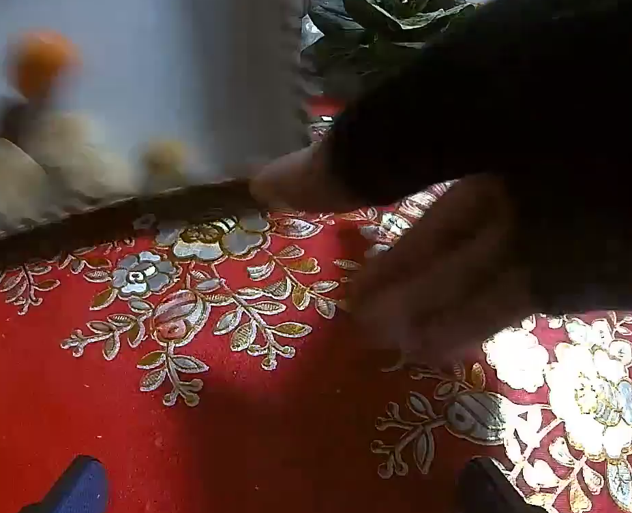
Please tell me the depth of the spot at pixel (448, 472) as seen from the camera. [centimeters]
10.7 cm
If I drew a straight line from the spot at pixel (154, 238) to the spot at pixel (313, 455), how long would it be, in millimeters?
117 mm
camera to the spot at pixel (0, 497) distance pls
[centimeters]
8.6 cm
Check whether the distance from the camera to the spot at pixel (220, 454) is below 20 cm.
yes
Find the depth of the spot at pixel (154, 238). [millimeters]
176 mm
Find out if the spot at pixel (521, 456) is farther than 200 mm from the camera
no
